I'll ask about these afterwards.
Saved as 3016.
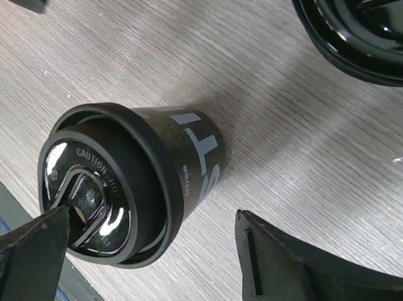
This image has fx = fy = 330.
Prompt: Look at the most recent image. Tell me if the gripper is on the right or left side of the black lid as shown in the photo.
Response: left

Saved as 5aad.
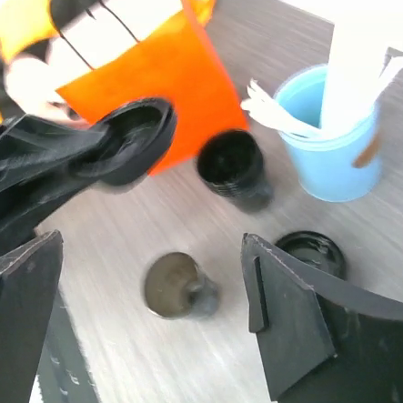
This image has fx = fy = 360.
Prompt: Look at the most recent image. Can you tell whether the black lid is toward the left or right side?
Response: right

